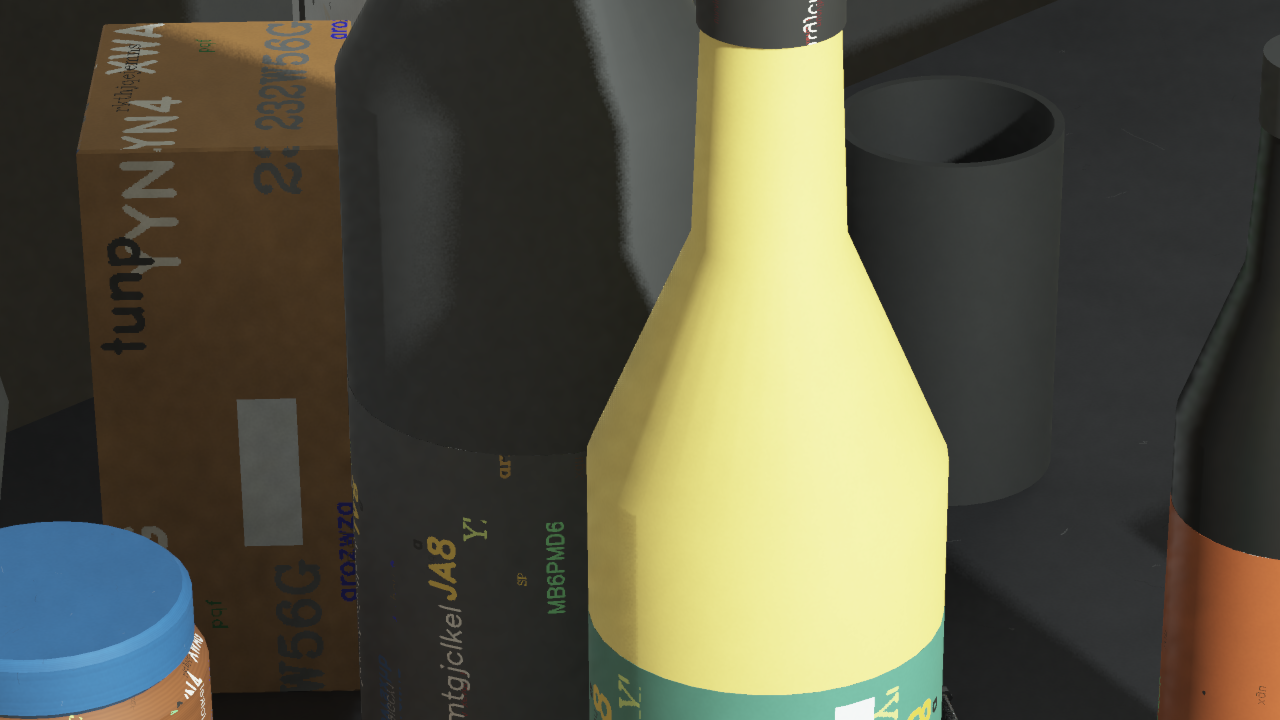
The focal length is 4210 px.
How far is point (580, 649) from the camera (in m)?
0.973
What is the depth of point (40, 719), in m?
0.923
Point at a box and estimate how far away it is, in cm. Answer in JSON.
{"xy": [226, 333], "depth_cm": 110.4}
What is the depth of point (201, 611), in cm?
114.2
